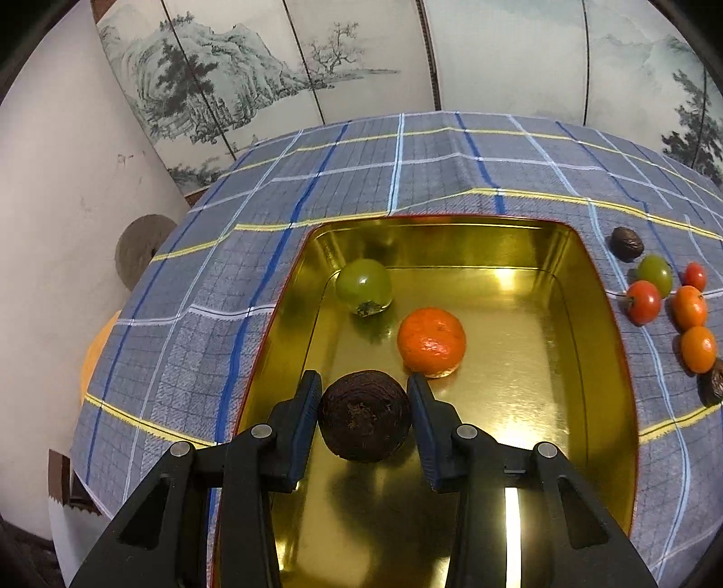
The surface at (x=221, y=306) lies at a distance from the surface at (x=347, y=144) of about 12 inches.
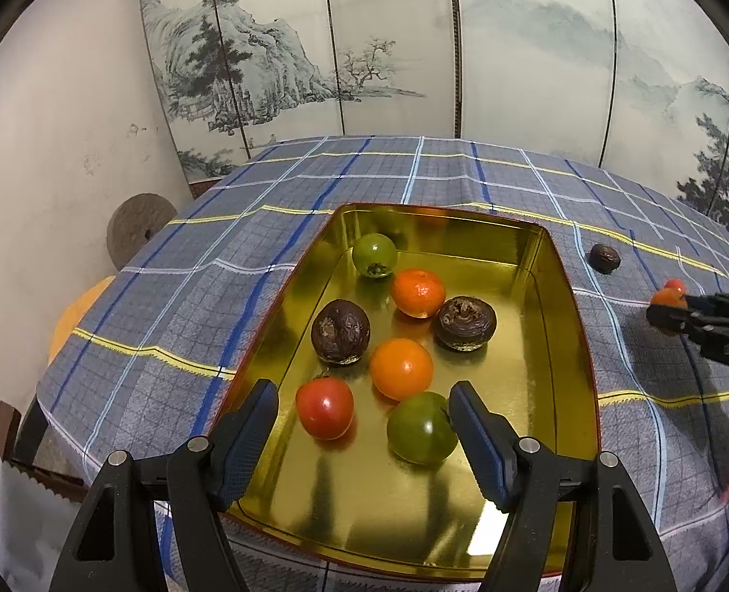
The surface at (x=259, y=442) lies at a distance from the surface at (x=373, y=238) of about 7 inches.
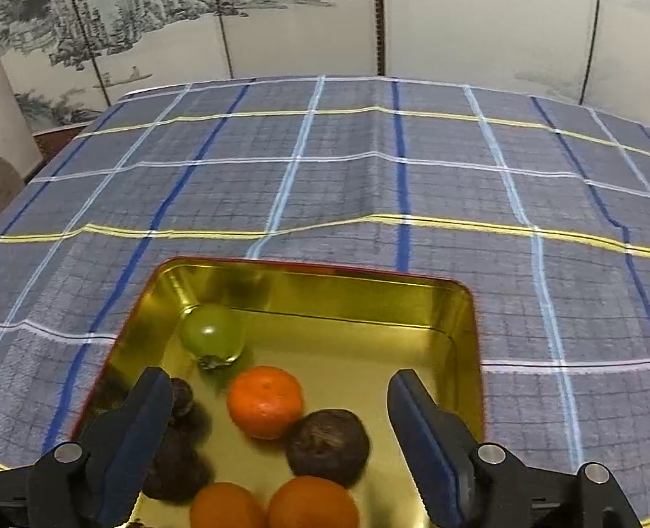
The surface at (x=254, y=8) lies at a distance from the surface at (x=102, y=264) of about 35 inches.
